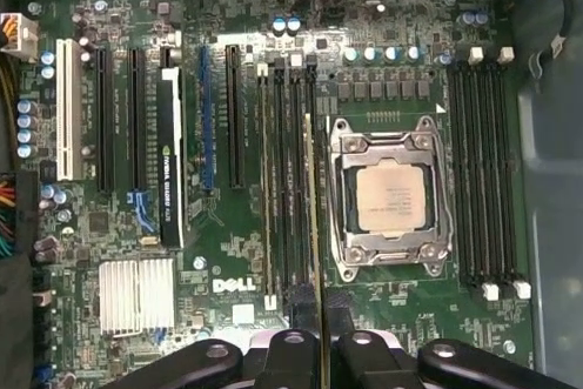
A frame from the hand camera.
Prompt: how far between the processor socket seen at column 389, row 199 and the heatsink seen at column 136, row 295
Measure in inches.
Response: 6.5 in

